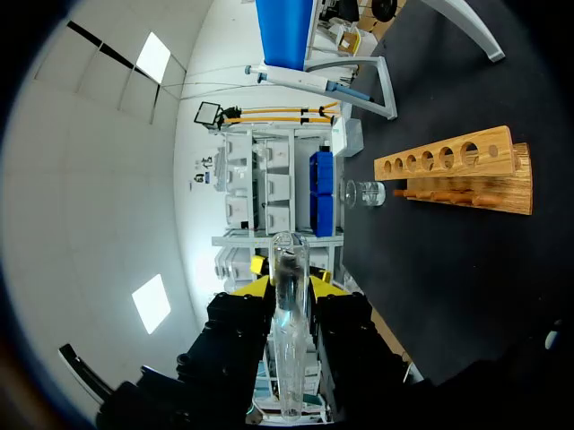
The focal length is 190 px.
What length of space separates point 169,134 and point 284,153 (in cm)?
177.1

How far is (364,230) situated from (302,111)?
170.6 cm

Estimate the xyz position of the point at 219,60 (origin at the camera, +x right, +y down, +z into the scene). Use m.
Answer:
(-1.136, -2.364, 2.144)

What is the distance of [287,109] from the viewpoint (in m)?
1.869

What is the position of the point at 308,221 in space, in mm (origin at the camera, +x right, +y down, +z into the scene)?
(235, 160, 2467)

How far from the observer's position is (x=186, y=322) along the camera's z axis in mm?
2348

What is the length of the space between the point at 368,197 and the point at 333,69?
9.075ft

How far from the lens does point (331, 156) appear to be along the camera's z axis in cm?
175.0

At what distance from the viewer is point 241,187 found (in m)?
1.896

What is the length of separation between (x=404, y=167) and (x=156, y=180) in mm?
2561

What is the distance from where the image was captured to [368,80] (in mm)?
408

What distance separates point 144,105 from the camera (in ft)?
4.785

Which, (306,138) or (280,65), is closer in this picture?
(280,65)

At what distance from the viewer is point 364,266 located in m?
0.536

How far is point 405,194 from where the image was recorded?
0.229 meters

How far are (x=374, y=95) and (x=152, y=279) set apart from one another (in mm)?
2569

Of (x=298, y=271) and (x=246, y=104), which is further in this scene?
(x=246, y=104)

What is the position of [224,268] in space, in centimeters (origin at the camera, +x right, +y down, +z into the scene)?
(-73.9, 65.7, 195.1)

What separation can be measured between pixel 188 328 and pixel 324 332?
343.5 cm

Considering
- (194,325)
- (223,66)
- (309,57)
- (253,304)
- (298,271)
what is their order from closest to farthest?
(253,304), (298,271), (309,57), (223,66), (194,325)

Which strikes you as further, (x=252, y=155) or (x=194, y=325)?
(x=194, y=325)

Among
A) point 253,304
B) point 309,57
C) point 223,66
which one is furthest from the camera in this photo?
point 223,66

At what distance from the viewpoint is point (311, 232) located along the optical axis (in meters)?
2.303
